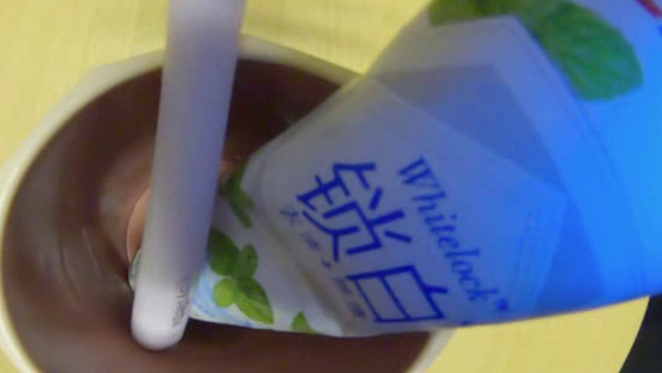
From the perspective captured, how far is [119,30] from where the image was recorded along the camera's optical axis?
17.6 cm

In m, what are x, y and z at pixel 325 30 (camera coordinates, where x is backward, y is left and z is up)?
(-0.227, -0.001, 0.112)

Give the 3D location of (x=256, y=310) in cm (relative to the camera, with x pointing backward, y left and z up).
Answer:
(-8.2, 1.5, -3.2)

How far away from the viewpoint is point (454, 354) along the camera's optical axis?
232 millimetres

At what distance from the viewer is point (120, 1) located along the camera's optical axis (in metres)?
0.18

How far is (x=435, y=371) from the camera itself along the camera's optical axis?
226 millimetres

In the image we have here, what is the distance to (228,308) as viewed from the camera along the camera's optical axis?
87mm

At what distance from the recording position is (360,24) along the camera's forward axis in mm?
237

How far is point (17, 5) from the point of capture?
0.16m

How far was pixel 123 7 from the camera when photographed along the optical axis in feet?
0.58

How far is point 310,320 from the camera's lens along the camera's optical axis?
7.4 centimetres
